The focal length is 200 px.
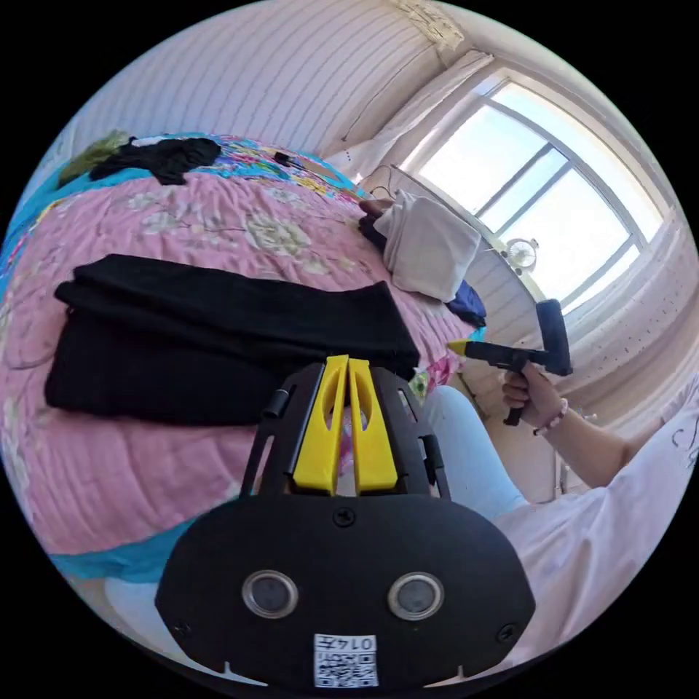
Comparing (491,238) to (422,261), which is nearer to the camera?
(422,261)

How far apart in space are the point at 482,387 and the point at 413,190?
2497 mm

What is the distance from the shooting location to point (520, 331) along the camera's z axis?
5.607ft

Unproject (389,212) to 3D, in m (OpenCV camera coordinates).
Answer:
(0.163, -0.630, 0.764)

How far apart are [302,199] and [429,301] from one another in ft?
2.479

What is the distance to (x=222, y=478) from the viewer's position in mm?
221

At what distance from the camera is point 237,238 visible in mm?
464

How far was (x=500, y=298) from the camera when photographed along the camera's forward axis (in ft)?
5.777

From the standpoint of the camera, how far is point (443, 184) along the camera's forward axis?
180.6cm

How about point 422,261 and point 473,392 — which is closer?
point 422,261

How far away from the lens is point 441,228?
665 millimetres

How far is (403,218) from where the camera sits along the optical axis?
68.1 centimetres

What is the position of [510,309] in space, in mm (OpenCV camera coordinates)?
(1630, -485, 1727)

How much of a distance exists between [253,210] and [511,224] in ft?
7.895

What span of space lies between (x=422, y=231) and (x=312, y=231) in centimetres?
41.5

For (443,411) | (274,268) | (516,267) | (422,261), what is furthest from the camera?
(516,267)

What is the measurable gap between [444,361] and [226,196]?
0.994 meters

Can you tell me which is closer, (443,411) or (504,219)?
(443,411)

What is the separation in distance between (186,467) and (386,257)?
0.886 metres

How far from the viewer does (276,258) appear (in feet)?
1.608

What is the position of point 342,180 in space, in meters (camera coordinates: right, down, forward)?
(-0.094, -1.625, 1.477)

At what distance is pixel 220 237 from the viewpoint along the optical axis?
43.4 cm

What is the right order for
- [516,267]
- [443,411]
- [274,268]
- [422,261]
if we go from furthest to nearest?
1. [516,267]
2. [422,261]
3. [443,411]
4. [274,268]
